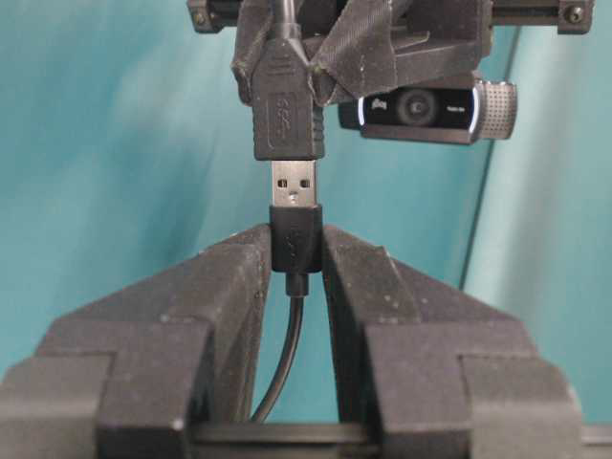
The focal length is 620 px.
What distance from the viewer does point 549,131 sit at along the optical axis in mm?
661

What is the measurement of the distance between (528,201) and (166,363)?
639 millimetres

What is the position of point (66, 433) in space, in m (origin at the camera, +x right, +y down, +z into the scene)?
(-0.025, 0.021, 0.066)

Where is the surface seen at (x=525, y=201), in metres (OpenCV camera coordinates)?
(0.236, -0.039, 0.656)

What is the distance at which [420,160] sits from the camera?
1.696 feet

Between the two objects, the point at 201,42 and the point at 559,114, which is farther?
the point at 559,114

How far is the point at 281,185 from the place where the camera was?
0.16m

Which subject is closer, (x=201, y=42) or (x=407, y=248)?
(x=201, y=42)

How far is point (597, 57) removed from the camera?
671mm

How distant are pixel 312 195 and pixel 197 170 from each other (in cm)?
17.9

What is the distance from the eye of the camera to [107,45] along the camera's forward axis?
28.0 cm

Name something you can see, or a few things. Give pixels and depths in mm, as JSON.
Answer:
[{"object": "USB", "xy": [294, 184], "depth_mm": 161}]

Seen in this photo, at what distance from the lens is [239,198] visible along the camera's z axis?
1.168ft

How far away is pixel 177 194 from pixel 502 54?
45.2cm

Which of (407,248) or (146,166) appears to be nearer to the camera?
(146,166)

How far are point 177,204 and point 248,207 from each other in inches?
2.10

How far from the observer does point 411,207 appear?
513mm

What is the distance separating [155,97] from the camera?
30.4cm
